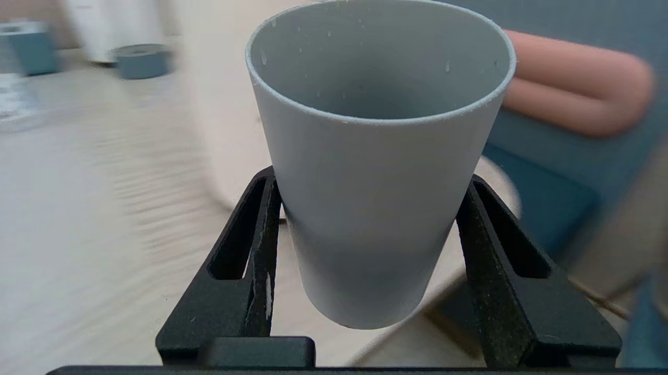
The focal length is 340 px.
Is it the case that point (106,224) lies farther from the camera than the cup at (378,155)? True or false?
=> true
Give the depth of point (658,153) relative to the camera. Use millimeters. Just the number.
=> 862
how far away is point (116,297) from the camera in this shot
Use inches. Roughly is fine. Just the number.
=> 13
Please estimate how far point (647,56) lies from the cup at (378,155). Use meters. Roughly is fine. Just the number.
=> 1.09
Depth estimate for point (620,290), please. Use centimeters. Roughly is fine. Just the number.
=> 106
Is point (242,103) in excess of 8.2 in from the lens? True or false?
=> true
